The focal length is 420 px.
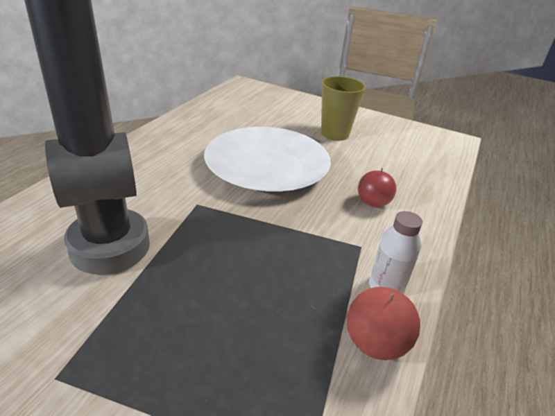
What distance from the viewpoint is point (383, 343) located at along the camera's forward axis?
0.41m

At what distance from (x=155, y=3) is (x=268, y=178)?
2197 millimetres

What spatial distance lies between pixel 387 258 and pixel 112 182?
0.32 metres

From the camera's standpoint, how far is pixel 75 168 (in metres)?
0.44

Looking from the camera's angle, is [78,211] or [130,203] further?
[130,203]

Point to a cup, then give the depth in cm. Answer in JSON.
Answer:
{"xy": [340, 106], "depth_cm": 79.7}

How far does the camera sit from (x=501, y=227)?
2.15 meters

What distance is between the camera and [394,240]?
48.1 centimetres

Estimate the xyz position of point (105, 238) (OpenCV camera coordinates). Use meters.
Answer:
(-0.207, 0.036, 0.509)

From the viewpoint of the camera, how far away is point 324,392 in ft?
1.37

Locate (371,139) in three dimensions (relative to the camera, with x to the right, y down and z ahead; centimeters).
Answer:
(19.3, -14.2, 86.9)

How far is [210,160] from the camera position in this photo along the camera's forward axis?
0.71 metres

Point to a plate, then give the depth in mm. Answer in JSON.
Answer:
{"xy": [267, 159], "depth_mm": 765}

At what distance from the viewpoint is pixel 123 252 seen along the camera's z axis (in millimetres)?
509

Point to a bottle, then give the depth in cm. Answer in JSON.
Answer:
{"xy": [397, 252], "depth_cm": 48.0}

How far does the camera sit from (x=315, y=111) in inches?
37.62

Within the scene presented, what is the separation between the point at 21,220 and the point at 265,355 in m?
0.40

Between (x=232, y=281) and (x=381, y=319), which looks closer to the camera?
(x=381, y=319)

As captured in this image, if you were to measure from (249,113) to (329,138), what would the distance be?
7.62 inches

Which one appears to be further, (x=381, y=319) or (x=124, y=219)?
(x=124, y=219)
